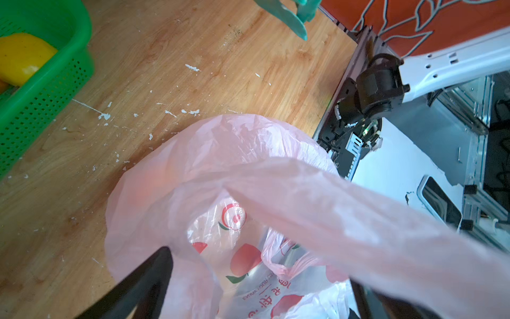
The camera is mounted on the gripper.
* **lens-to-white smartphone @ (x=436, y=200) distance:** 49 centimetres
